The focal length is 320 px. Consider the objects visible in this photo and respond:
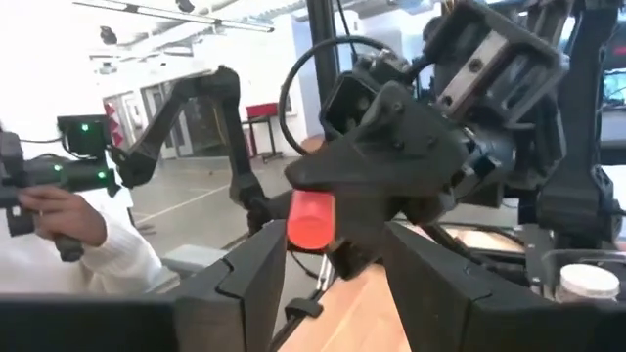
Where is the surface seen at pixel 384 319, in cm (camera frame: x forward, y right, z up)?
(46.9, 11.0, -21.0)

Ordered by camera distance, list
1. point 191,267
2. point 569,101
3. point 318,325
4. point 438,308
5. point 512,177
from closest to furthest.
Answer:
point 438,308, point 512,177, point 569,101, point 318,325, point 191,267

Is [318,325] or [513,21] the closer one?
[513,21]

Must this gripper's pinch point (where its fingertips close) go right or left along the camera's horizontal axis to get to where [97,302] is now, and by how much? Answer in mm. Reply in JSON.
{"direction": "left", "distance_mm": 34}

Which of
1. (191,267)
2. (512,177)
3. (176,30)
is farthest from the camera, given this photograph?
(176,30)

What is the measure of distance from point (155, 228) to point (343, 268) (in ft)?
11.71

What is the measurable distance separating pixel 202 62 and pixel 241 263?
5.55 meters

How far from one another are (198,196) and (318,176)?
4348mm

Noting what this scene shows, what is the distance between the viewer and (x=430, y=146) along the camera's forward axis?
0.16 meters

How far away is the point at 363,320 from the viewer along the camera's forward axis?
473 mm

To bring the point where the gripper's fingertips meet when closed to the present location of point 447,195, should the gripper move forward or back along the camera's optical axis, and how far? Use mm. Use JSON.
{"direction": "forward", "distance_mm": 69}

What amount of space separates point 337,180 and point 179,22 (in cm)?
541.5

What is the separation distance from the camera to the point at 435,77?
175 mm

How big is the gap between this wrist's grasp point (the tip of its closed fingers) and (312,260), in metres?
0.58

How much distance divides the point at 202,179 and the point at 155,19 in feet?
7.85

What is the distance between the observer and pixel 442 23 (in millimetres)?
157

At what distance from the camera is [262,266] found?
74mm

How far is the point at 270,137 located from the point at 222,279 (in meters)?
5.31

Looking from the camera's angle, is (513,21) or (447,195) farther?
(447,195)

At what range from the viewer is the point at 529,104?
14.0cm

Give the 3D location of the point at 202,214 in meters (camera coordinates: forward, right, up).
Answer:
(3.537, -1.203, -0.411)

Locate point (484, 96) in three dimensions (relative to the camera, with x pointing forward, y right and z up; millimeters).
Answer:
(158, 87, 41)

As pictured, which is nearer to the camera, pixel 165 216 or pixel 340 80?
pixel 340 80

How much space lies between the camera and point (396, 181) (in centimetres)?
14.9

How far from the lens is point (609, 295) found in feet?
1.01

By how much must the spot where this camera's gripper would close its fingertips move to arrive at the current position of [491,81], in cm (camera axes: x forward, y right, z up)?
(4.3, 7.7, 6.5)

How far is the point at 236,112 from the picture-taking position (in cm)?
67.0
